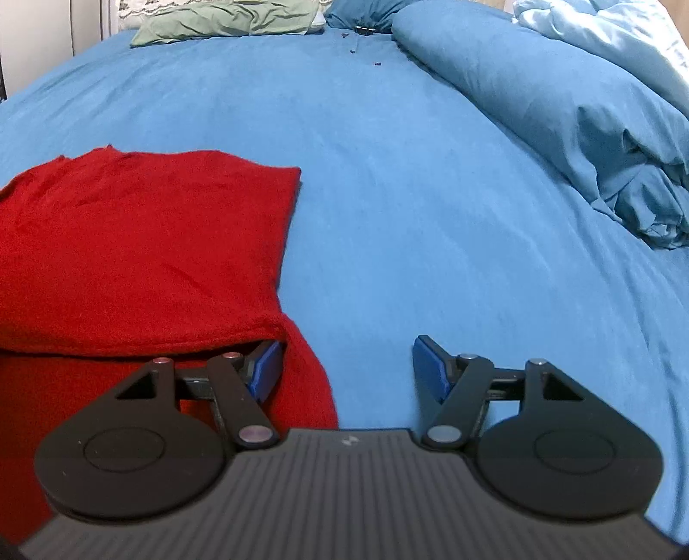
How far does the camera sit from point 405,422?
0.135 m

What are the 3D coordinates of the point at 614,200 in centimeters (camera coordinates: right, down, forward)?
(34.3, -9.2, 30.4)

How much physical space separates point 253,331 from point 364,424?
0.064 metres

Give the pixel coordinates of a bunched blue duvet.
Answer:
(564, 109)

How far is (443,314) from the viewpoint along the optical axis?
18.5 centimetres

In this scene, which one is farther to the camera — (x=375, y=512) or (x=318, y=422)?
(x=318, y=422)

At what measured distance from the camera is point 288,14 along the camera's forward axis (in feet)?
2.512

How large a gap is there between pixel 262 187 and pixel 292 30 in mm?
907

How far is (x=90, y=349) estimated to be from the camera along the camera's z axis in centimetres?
10.3

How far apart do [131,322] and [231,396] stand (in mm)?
82

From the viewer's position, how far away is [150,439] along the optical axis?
4.9cm

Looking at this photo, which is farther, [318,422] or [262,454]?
[318,422]

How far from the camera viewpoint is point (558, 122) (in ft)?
1.000

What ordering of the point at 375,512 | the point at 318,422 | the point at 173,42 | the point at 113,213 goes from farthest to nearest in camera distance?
the point at 173,42, the point at 113,213, the point at 318,422, the point at 375,512

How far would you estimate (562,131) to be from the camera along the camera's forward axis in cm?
30.3

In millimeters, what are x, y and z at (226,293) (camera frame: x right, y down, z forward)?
(-58, 10, 142)

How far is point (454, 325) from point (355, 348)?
0.062 m

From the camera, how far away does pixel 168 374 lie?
0.077 meters

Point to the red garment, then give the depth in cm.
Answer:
(141, 250), 14.7 cm
